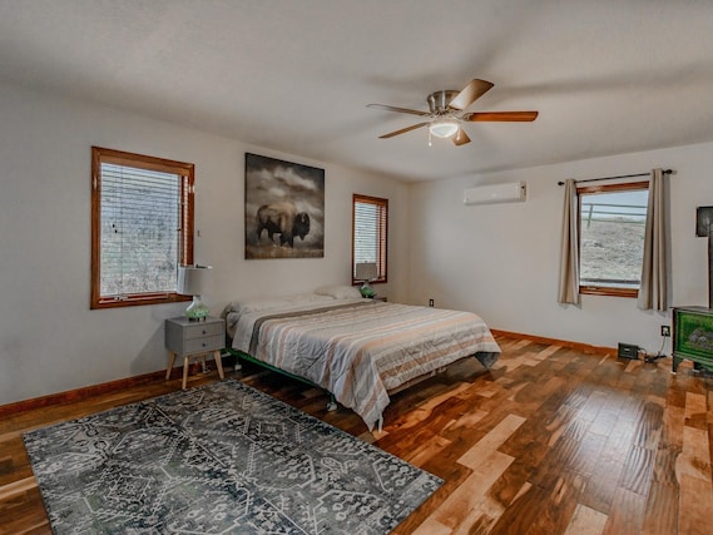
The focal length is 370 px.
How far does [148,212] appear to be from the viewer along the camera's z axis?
3.50m

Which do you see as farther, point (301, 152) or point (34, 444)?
point (301, 152)

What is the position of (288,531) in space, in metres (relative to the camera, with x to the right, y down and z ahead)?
(-0.31, 1.20, 1.66)

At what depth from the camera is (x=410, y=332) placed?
315cm

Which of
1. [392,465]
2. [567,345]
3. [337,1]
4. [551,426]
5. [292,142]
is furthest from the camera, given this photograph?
[567,345]

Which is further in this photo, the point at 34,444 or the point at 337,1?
the point at 34,444

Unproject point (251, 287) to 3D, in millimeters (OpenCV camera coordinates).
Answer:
(-1281, 243, 4393)

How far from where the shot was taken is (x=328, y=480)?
2042mm

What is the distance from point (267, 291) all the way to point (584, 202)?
14.3 ft

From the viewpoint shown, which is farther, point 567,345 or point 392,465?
point 567,345

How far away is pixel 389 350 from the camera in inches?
112

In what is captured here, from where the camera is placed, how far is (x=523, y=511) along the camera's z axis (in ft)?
6.05

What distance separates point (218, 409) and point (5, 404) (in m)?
1.63

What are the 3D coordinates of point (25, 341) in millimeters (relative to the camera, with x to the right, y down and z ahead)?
(-2653, 592, 2838)

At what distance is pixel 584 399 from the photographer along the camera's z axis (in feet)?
10.9

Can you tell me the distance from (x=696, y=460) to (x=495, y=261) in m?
3.63

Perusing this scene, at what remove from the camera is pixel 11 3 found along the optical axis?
1819 millimetres

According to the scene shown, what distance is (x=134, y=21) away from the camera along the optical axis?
2007 mm

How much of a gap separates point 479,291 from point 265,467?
4.62 meters

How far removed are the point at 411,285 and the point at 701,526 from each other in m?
5.17

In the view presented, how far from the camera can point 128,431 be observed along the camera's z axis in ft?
8.27

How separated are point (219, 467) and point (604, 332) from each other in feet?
15.9

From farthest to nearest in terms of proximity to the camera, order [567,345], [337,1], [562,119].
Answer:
[567,345]
[562,119]
[337,1]
